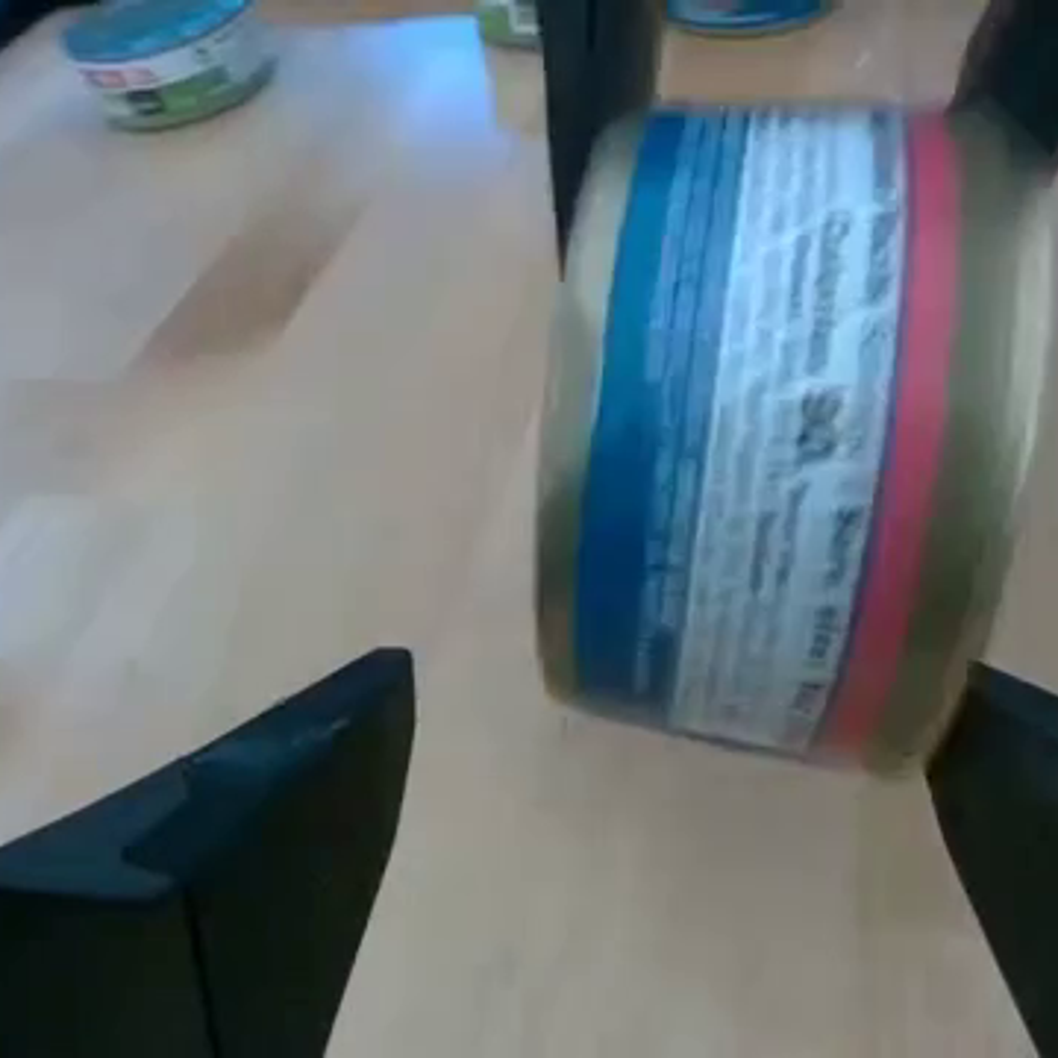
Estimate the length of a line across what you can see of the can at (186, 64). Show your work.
True size ≈ 8.3 cm
Opposite edges: (77, 64), (271, 64)
Apparent size = 271 - 77 = 194 px
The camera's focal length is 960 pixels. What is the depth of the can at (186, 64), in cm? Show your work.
Depth = focal length · true size / apparent size = 960 · 8.3 / 194 = 41.1 cm
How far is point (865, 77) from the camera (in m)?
0.365
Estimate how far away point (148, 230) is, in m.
0.371
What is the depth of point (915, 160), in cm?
9.3
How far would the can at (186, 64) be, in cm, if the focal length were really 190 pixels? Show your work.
Depth = focal length · true size / apparent size = 190 · 8.3 / 194 = 8.1 cm
